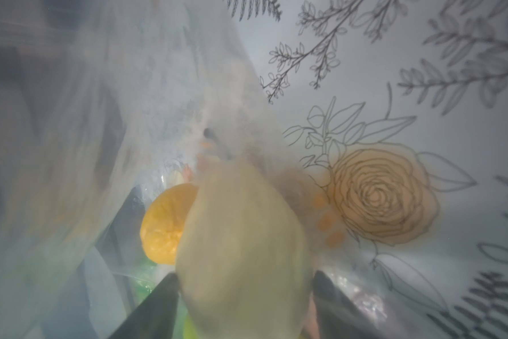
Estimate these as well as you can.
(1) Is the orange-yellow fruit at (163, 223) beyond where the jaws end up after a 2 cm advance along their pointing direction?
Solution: yes
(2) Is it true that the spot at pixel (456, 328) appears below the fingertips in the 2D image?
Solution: yes
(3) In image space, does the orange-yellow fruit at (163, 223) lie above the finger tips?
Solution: yes
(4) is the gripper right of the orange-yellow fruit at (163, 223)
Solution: yes
